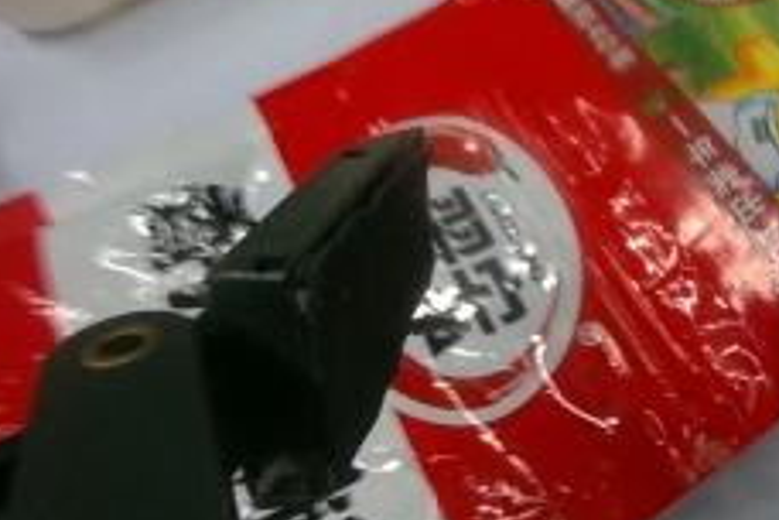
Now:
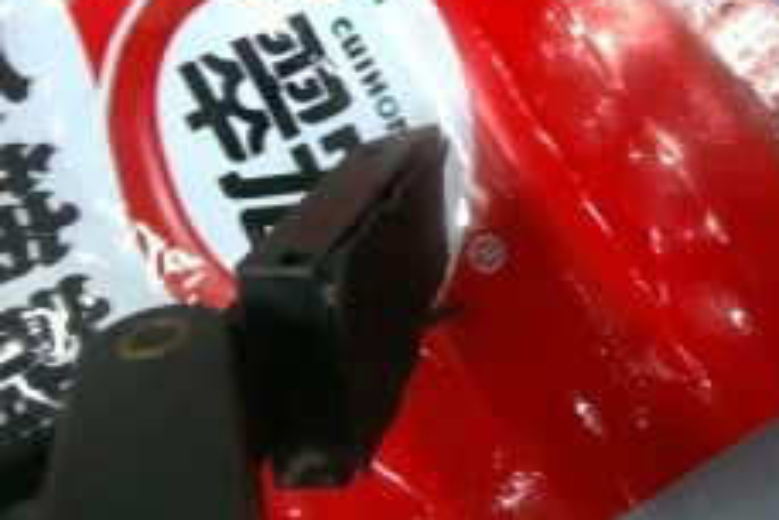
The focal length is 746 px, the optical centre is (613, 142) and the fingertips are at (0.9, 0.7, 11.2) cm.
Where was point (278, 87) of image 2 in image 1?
[443, 232]
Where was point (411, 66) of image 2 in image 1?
[537, 222]
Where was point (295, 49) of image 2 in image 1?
[456, 208]
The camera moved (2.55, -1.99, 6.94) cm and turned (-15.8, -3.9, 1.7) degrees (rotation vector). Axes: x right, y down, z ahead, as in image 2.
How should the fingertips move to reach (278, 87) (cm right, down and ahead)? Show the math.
In image 1: (443, 232)
Lens distortion: small
Without the rotation = (443, 232) rotated by (15.8, 3.9, -1.7) degrees = (495, 29)
Disparity in x = 495 - 278 = 217 px
Pixels from centre = 495 - 613 = -118 px
Depth = (focal length * move right - pixels from centre * move ahead) / disparity = (746 * 2.55 - (-118) * 6.94) / 217 = (1902.3 - (-818.92)) / 217 = 2721.22 / 217 = 12.5 cm
Right of the camera = (x - centre x) * depth / focal length = (278 - 613) * 12.5 / 746 = -5.6 cm
Down from the camera = (y - centre y) * depth / focal length = (87 - 142) * 12.5 / 746 = -0.9 cm
From the fingertips = (right, down, depth) - fingertips = (-5.6, -0.9, 12.5) - (0.9, 0.7, 11.2) = (-6.5, -1.6, 1.3) cm
Would closing now pinch that exact spot? no
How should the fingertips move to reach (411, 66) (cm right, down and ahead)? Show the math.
In image 1: (537, 222)
Lens distortion: small
Without the rotation = (537, 222) rotated by (15.8, 3.9, -1.7) degrees = (587, 16)
Disparity in x = 587 - 411 = 176 px
Pixels from centre = 587 - 613 = -26 px
Depth = (focal length * move right - pixels from centre * move ahead) / disparity = (746 * 2.55 - (-26) * 6.94) / 176 = (1902.3 - (-180.44)) / 176 = 2082.74 / 176 = 11.8 cm
Right of the camera = (x - centre x) * depth / focal length = (411 - 613) * 11.8 / 746 = -3.2 cm
Down from the camera = (y - centre y) * depth / focal length = (66 - 142) * 11.8 / 746 = -1.2 cm
From the fingertips = (right, down, depth) - fingertips = (-3.2, -1.2, 11.8) - (0.9, 0.7, 11.2) = (-4.1, -1.9, 0.6) cm
Would closing now pinch that exact spot? maybe
